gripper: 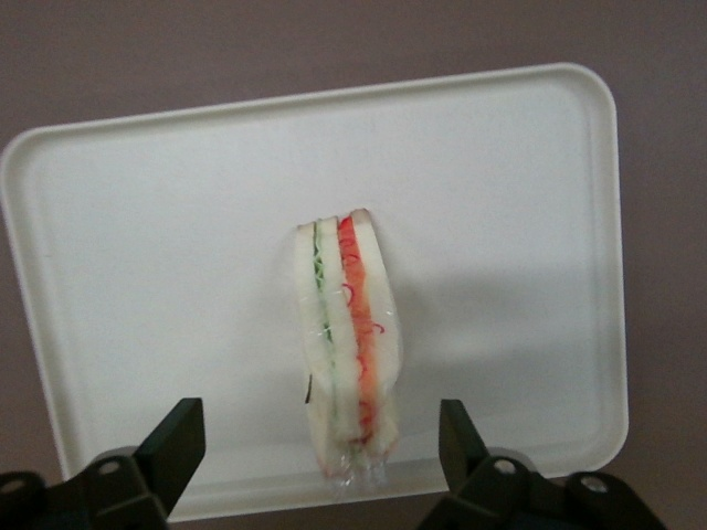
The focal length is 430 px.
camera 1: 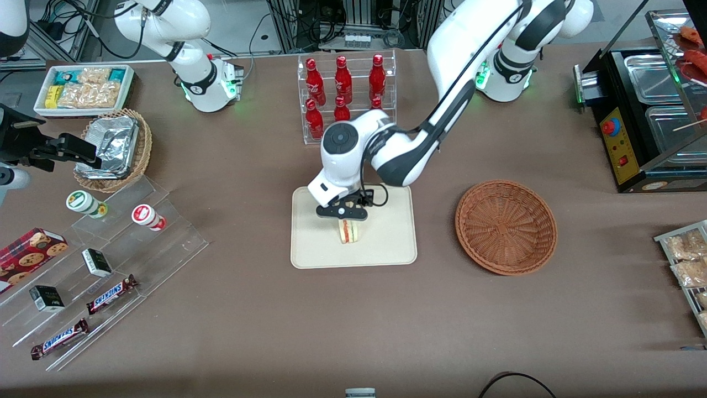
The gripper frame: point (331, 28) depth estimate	26.1 centimetres.
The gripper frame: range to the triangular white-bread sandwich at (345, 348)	21.6 centimetres.
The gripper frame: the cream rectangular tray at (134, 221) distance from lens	27.3 centimetres.
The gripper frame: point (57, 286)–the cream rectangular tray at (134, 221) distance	6.7 centimetres.
